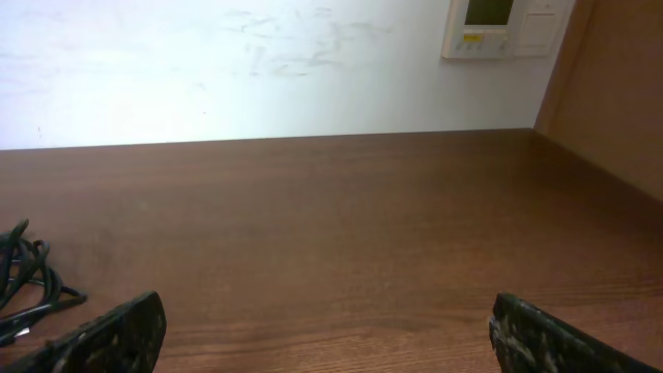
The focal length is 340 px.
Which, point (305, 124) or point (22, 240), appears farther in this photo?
point (305, 124)

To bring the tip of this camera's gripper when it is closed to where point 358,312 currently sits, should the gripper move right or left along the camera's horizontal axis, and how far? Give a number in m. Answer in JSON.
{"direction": "right", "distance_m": 0.028}

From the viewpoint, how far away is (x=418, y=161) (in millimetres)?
571

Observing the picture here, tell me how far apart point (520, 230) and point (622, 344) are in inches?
6.09

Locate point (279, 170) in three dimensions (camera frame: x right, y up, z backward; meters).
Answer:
(-0.077, 0.023, -0.526)

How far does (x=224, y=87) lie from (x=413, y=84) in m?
0.343

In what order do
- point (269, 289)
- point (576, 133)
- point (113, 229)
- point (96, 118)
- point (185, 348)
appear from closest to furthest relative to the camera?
point (185, 348), point (269, 289), point (113, 229), point (96, 118), point (576, 133)

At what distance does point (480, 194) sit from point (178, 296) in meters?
0.409

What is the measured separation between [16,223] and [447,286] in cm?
49.4

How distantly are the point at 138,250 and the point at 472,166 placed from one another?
0.499 meters

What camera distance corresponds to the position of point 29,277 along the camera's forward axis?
11.90 inches

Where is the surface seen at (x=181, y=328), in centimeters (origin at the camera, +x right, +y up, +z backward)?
(-12.3, -12.1, -28.1)

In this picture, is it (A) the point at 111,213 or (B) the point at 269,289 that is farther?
(A) the point at 111,213

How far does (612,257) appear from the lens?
37.7 centimetres

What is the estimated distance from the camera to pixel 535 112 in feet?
2.338

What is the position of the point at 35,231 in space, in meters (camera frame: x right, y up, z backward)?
(-0.337, -0.053, -0.382)

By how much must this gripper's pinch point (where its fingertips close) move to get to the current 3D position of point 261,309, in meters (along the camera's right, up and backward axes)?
(-0.060, -0.076, -0.206)

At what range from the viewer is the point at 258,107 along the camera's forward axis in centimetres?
59.8

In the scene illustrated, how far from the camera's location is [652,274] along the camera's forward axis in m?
0.356

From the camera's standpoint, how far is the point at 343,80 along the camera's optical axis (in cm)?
60.1

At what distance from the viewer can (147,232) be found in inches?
15.24

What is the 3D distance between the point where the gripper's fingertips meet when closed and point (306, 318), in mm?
217

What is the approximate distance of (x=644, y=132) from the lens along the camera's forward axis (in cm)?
51.8

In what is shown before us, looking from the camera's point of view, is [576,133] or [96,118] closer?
[96,118]

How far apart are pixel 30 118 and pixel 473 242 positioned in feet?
2.274

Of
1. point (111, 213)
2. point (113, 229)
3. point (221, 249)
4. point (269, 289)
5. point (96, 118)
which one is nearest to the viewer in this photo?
point (269, 289)

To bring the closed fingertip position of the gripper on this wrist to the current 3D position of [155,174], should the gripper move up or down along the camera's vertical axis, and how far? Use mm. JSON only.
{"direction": "up", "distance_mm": 51}
